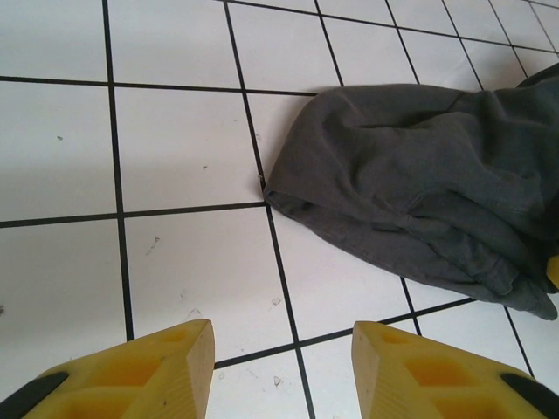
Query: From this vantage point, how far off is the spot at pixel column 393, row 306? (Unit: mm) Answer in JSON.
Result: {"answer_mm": 260}
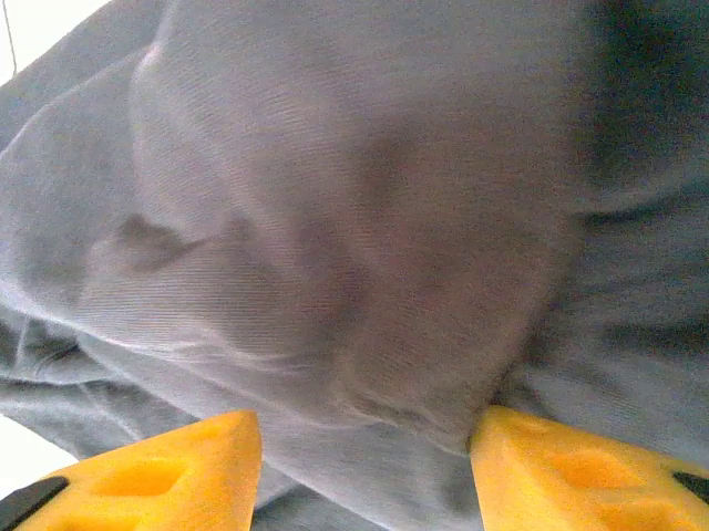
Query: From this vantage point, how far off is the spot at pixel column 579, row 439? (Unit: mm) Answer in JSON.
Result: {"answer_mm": 73}
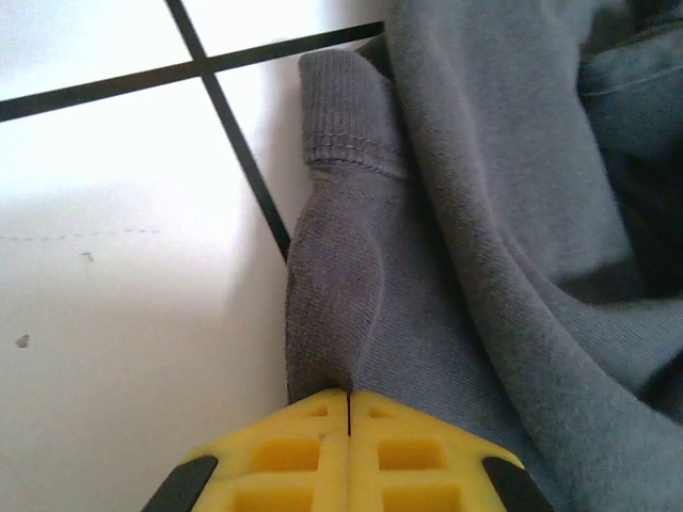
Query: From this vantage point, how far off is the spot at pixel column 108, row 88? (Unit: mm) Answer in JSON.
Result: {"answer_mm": 90}
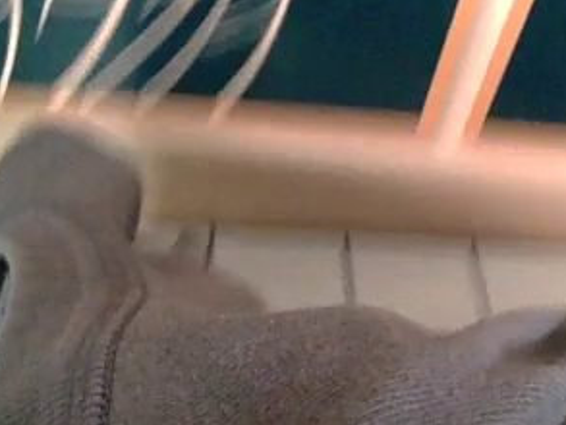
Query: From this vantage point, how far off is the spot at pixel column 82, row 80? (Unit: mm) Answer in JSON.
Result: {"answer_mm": 468}
